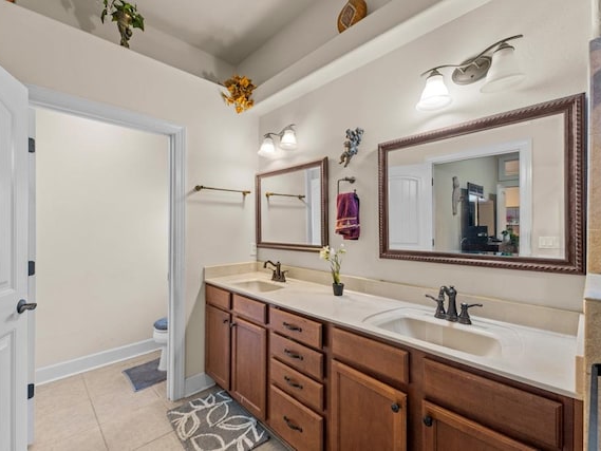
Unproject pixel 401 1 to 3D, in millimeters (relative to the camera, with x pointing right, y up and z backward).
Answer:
(545, 1210, -1585)

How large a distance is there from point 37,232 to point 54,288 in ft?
1.64

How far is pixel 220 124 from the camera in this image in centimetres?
252

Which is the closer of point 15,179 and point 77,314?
point 15,179

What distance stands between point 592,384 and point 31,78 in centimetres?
268

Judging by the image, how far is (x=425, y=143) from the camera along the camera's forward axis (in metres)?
1.68

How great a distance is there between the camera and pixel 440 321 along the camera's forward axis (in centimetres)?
143

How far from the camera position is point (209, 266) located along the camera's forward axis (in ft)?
7.98

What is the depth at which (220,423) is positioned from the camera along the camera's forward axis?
191 cm

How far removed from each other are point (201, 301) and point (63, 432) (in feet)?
3.72

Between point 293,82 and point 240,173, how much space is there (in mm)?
918

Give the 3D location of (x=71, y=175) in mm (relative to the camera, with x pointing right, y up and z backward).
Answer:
(-2052, 445, -2517)

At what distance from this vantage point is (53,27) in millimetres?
1680

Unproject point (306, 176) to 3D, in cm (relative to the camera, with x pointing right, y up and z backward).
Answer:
(5, 40, -235)

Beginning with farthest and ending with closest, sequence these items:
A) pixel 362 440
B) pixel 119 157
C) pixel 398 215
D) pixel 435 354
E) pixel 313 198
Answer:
pixel 119 157 > pixel 313 198 > pixel 398 215 > pixel 362 440 > pixel 435 354

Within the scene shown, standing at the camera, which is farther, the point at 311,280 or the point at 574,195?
the point at 311,280

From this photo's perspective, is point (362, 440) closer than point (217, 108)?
Yes

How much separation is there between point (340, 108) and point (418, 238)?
1087mm

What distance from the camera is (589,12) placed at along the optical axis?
121 cm

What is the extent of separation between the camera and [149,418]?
76.8 inches

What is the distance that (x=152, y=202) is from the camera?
3.07m

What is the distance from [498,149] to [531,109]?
0.20 metres

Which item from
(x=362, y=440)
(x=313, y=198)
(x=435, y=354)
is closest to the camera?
(x=435, y=354)
